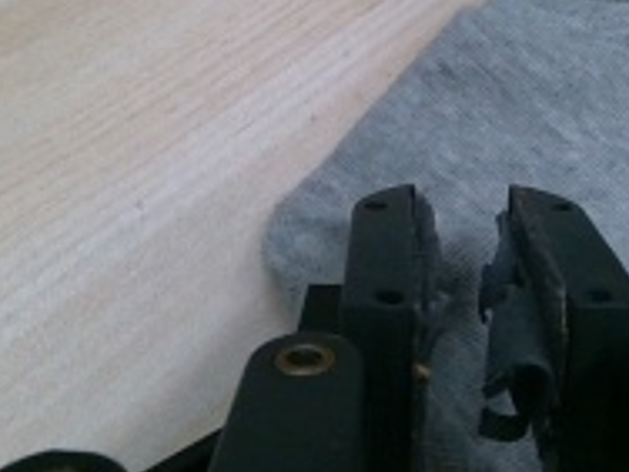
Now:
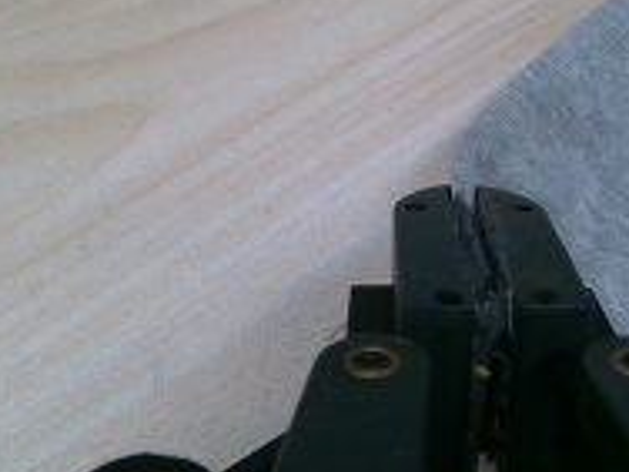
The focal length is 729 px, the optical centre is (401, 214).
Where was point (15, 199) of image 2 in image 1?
out of view
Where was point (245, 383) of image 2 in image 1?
out of view
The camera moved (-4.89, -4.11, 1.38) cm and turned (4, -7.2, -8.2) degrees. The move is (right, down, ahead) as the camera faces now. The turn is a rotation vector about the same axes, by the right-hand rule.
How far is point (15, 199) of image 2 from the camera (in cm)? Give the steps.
Same point in image 1: out of view, so can't triangulate
Depth by eye ≈ 13.1 cm
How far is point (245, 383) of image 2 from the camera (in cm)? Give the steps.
Same point in image 1: out of view, so can't triangulate
Depth by eye ≈ 11.8 cm
